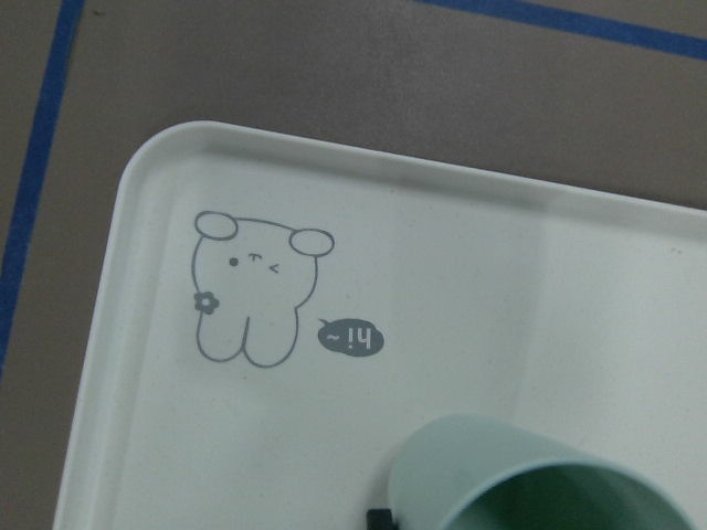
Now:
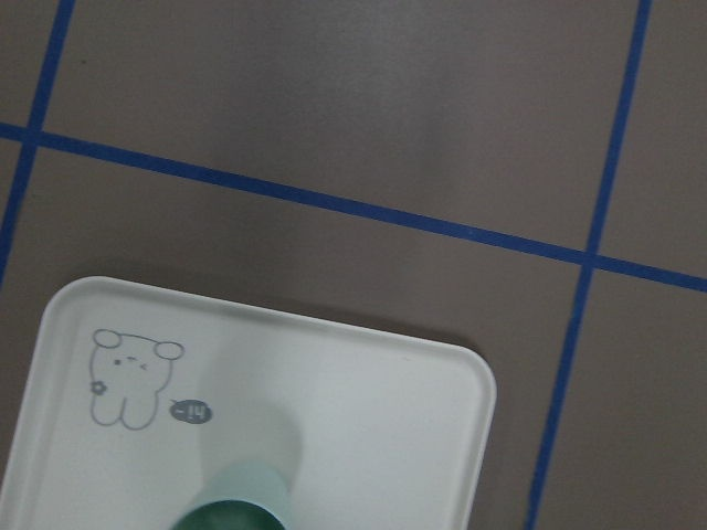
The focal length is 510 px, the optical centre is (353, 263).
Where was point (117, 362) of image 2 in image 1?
[234, 262]
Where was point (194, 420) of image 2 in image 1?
[357, 350]
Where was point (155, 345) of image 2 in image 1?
[290, 234]
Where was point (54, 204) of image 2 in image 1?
[128, 22]
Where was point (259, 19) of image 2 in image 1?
out of view
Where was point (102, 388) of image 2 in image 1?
[212, 302]
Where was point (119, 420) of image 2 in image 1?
[241, 352]
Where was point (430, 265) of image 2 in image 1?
[701, 100]
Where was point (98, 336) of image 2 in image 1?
[203, 222]
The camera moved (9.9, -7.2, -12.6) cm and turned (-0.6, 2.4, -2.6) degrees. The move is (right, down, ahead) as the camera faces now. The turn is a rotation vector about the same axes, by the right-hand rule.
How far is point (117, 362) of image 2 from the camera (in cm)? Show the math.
In image 1: (234, 262)
Lens distortion: small
Corrected for the turn = (234, 262) rotated by (0.6, -2.4, 2.6) degrees = (212, 251)
Parallax in y = 251 - 362 = -111 px
Pixels from centre = 251 - 263 = -12 px
Depth = (focal length · move down - pixels from centre · move ahead) / parallax = (510 · (-7.2) - (-12) · (-12.6)) / (-111) = (-3672 - 151.2) / (-111) = -3823.2 / (-111) = 34.4 cm
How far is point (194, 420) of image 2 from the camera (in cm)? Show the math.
In image 1: (357, 350)
Lens distortion: small
Corrected for the turn = (357, 350) rotated by (0.6, -2.4, 2.6) degrees = (332, 344)
Parallax in x = 332 - 194 = 138 px
Pixels from centre = 332 - 353 = -21 px
Depth = (focal length · move right - pixels from centre · move ahead) / parallax = (510 · 9.9 - (-21) · (-12.6)) / 138 = (5049 - 264.6) / 138 = 4784.4 / 138 = 34.7 cm
